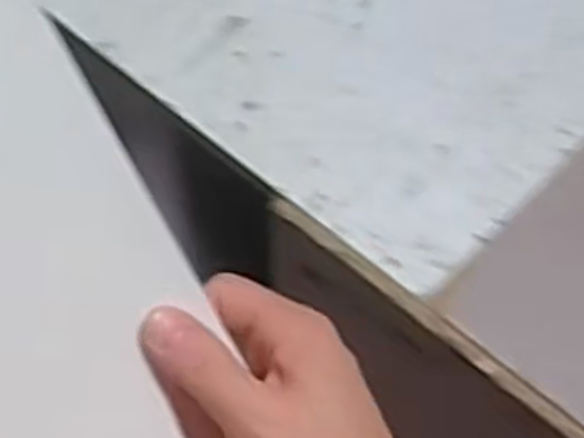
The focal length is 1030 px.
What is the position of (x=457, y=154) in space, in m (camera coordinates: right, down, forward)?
(0.120, -0.047, 0.750)

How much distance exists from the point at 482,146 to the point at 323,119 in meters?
0.118

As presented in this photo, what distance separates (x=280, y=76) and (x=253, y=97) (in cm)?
3.0

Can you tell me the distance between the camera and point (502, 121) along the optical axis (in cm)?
77.1

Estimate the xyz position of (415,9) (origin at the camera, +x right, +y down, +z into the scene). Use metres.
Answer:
(0.101, -0.172, 0.837)

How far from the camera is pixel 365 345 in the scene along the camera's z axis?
28.47 inches

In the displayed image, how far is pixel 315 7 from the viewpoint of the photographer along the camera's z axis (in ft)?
2.752

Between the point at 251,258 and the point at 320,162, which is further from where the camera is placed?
the point at 251,258

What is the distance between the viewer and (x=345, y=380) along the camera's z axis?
400mm

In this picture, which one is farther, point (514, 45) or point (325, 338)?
point (514, 45)

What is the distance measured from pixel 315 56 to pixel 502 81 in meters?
0.145

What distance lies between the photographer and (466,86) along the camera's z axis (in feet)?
2.598

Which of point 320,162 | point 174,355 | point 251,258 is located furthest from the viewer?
point 251,258

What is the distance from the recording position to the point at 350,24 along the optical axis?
2.707ft

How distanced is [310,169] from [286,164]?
0.017m

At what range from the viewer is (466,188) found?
0.731 metres

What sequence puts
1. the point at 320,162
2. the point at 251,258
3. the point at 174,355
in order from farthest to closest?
the point at 251,258 → the point at 320,162 → the point at 174,355

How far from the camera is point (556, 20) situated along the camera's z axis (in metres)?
0.819

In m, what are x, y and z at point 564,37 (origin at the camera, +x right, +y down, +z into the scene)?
(0.213, -0.143, 0.810)

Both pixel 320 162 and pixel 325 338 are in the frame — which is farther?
pixel 320 162

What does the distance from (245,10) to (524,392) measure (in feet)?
1.252

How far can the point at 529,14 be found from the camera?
82.6 cm

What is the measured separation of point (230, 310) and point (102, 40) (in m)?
0.448
